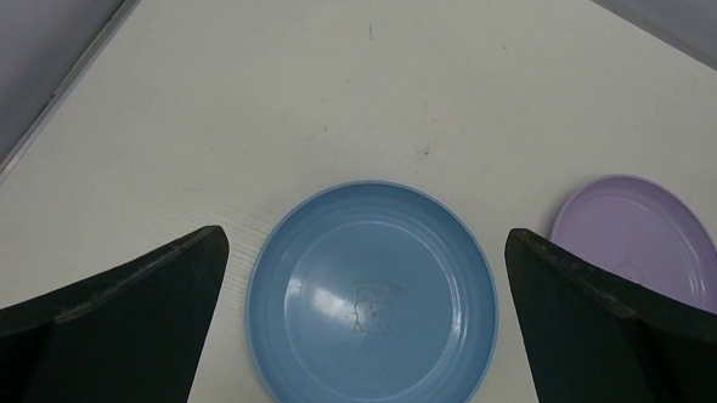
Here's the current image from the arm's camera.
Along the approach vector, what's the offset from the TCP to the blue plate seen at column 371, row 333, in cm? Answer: 6.2 centimeters
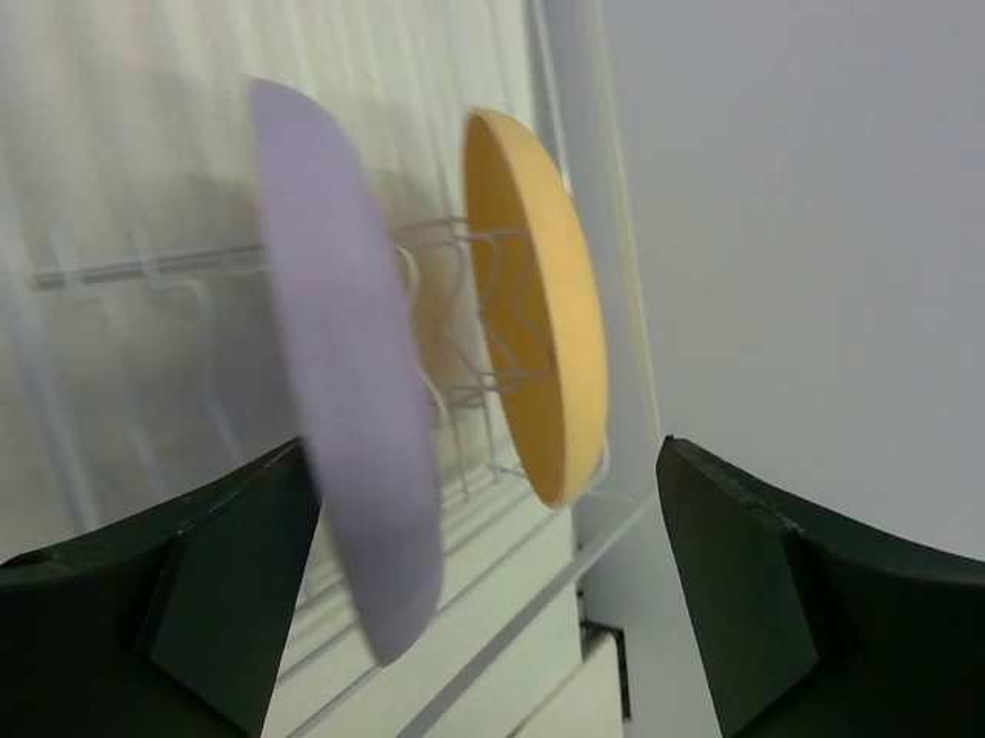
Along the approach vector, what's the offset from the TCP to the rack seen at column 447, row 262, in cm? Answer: 23.5 centimeters
